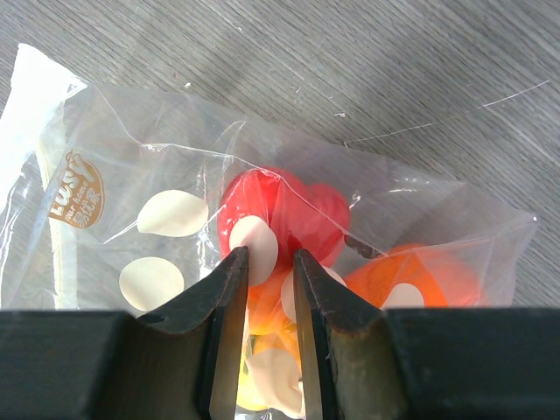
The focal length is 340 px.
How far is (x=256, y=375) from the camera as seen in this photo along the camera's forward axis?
5.87 inches

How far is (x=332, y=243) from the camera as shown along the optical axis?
152 millimetres

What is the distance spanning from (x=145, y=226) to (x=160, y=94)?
85 millimetres

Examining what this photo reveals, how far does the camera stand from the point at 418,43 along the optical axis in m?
0.16

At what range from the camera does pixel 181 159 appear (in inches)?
8.14

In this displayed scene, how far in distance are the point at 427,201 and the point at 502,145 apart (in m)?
0.04

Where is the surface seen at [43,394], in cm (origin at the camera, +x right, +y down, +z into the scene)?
(-2.1, 1.6, 3.0)

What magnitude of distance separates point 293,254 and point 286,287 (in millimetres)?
17

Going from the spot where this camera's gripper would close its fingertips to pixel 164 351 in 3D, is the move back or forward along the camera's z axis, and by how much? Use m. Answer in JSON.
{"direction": "back", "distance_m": 0.102}

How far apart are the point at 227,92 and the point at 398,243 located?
0.422ft

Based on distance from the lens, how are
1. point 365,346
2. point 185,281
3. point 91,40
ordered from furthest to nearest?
point 185,281 > point 91,40 > point 365,346

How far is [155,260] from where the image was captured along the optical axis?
0.781ft

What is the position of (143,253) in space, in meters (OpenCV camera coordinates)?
(-0.092, 0.027, 0.238)

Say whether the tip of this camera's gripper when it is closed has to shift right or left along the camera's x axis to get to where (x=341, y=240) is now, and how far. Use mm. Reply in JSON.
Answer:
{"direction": "right", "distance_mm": 32}

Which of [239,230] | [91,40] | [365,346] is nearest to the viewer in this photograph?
[365,346]

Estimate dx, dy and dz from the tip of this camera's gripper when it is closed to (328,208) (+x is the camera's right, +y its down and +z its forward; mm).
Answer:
(26, -20, 3)

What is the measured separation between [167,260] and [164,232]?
22 millimetres

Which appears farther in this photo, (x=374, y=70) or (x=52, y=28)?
(x=52, y=28)

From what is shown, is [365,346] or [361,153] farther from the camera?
[361,153]

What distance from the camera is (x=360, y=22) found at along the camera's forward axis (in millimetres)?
165

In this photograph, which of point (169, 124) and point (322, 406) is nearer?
point (322, 406)

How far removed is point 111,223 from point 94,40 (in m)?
0.11

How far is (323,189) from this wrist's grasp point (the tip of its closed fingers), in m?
0.04

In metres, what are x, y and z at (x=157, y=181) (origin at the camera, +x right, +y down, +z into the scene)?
(-0.074, -0.020, 0.215)

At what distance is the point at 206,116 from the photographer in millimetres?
196

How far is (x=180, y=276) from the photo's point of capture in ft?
0.78

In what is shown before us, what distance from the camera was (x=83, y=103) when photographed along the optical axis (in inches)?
8.21
